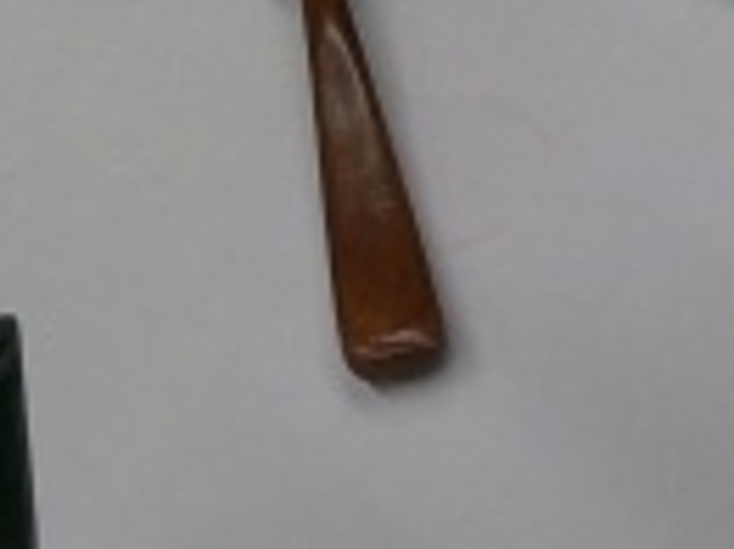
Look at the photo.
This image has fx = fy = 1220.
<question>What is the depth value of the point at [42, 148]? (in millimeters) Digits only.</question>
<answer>239</answer>
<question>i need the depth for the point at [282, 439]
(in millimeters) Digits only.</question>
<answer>177</answer>
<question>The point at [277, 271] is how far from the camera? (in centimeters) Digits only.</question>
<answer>20.1</answer>
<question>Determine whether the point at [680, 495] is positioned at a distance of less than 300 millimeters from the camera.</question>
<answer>Yes.</answer>
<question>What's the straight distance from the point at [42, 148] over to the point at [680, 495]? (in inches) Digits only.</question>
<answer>5.6</answer>
